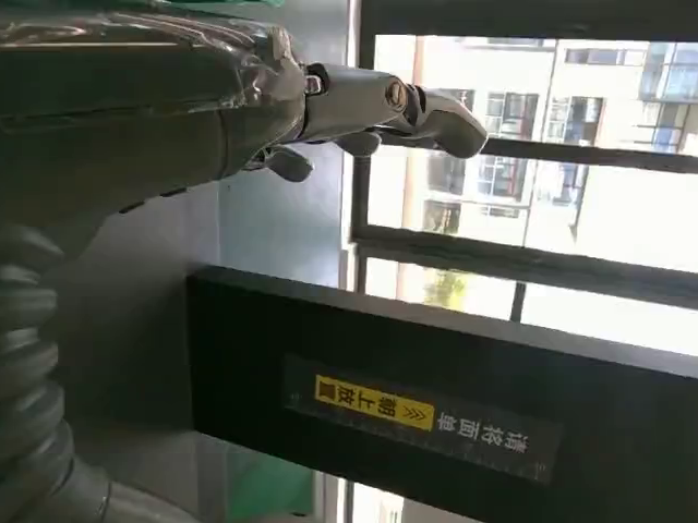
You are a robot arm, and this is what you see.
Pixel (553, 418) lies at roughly 27.8 cm from the camera.
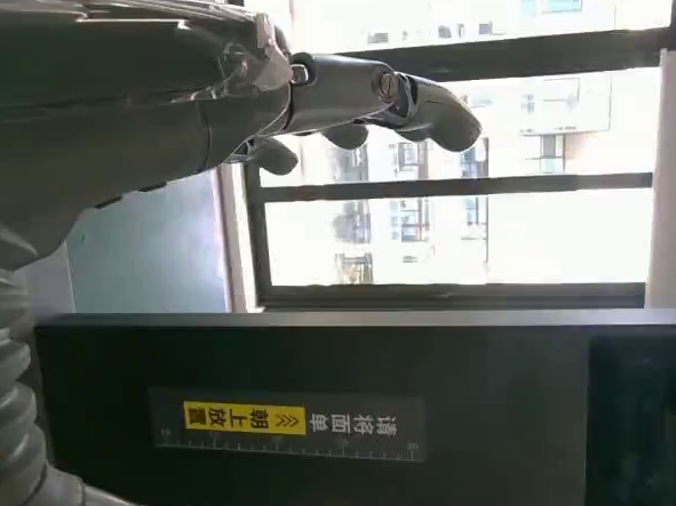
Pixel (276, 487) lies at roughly 32.5 cm from the camera.
